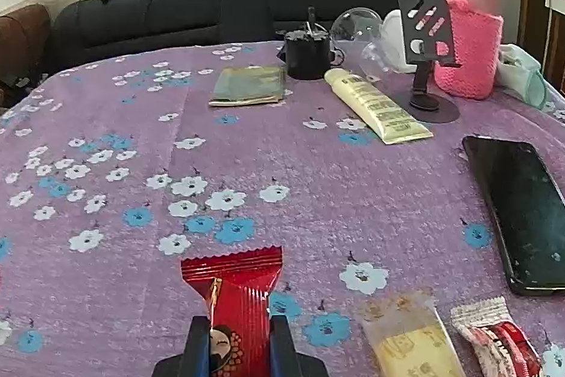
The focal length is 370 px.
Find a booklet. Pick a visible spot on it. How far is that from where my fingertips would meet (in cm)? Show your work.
Where the fingertips would meet: pixel (243, 332), depth ~ 12.9 cm
Booklet: pixel (250, 85), depth ~ 41.4 cm
Forward = object depth - fingertip depth = 41.4 - 12.9 = 28.5 cm
Right of the fingertips ~ 1.1 cm
Down from the fingertips ~ -20.6 cm
Total distance = sqrt(forward**2 + right**2 + down**2) = sqrt(28.5**2 + 1.1**2 + (-20.6)**2) = 35.2 cm
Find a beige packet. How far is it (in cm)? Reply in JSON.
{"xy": [419, 366], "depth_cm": 14.6}
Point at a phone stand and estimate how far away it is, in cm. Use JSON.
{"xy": [425, 64], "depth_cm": 32.4}
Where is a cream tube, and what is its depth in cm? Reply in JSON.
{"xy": [377, 107], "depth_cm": 31.7}
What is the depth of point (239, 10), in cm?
121.4
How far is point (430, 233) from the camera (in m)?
0.216
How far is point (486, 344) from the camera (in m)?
0.140
